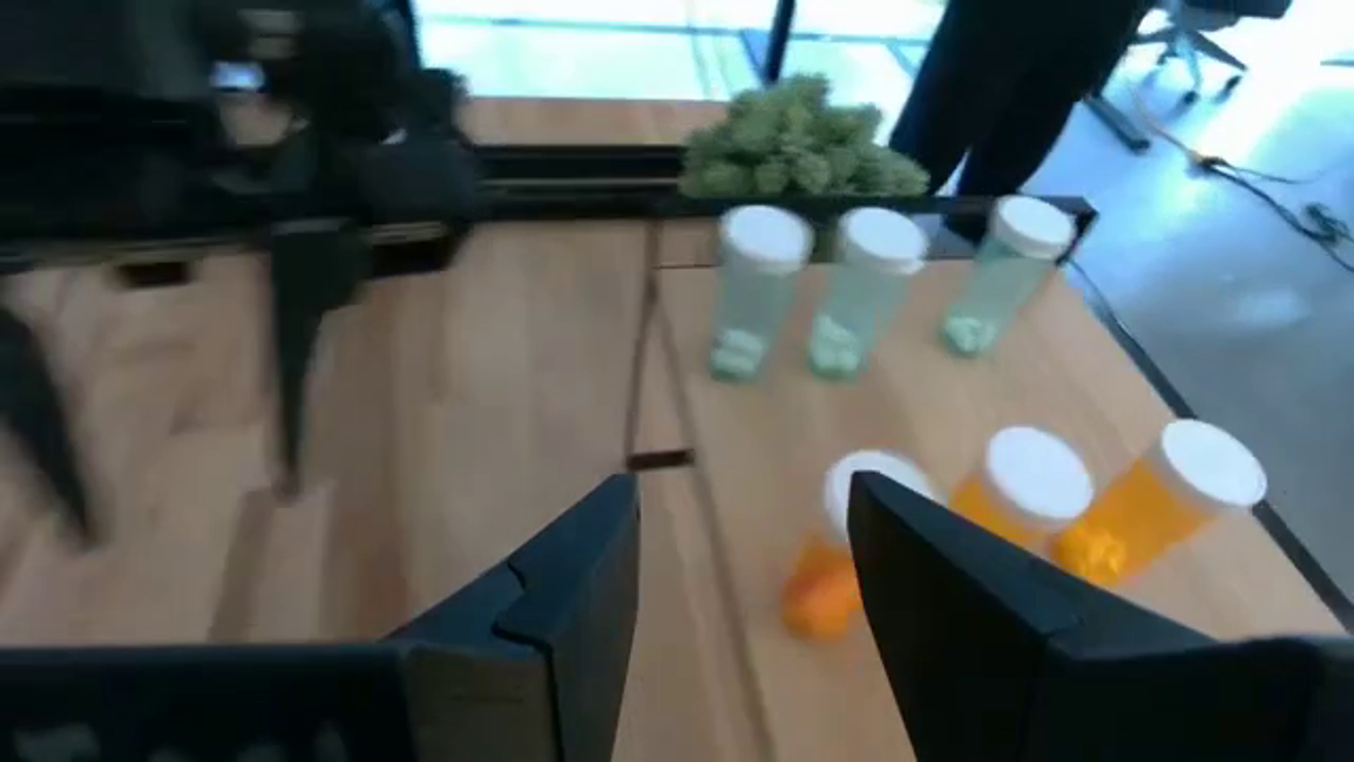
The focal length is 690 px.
If the box drawn around the white cap at column 769, row 236 is expanded until it covers the yellow bottle at column 1027, row 490 too, which vertical edge of the box stays where it was, the left or right one? left
Which side of the white cap at column 769, row 236 is the inner side, facing the yellow bottle at column 1027, row 490, in the image, left or right? right
